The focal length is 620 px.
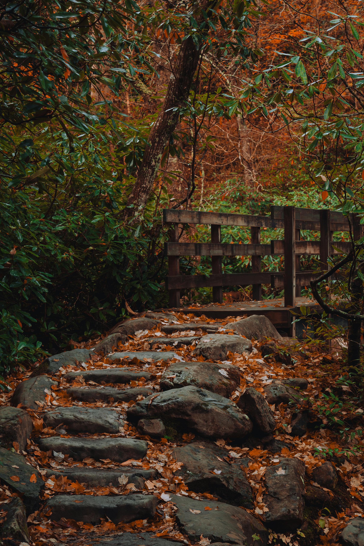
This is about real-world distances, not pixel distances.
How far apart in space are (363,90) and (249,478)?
14.4ft

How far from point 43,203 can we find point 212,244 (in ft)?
8.21

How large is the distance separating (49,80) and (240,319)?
486 centimetres

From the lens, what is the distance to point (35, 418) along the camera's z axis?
5.20 meters

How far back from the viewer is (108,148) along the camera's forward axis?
7.92m

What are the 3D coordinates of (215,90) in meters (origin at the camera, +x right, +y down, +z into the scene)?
(0.91, -4.80, 17.03)

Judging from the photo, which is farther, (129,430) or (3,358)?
(3,358)

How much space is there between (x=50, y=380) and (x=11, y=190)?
70.3 inches

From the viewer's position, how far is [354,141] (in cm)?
390

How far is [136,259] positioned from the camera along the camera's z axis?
825cm

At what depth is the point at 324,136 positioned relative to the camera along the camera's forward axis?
410 cm

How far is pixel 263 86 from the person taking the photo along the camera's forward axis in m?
8.76

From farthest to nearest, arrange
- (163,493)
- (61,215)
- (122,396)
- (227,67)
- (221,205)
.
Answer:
1. (221,205)
2. (227,67)
3. (61,215)
4. (122,396)
5. (163,493)

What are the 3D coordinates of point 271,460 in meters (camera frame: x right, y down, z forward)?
(0.78, 1.63, 5.28)

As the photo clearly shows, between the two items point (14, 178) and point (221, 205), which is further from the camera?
point (221, 205)

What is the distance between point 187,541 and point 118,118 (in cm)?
516

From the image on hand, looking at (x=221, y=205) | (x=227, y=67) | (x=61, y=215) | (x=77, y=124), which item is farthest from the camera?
(x=221, y=205)

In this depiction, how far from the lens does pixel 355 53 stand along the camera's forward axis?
393 centimetres

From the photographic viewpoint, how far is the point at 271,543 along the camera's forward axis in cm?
455

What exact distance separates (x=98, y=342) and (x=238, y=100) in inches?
143

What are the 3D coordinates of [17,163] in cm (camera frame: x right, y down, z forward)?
(-112, -73, 439)

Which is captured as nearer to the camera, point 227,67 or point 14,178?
point 14,178

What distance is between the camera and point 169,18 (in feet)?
18.4
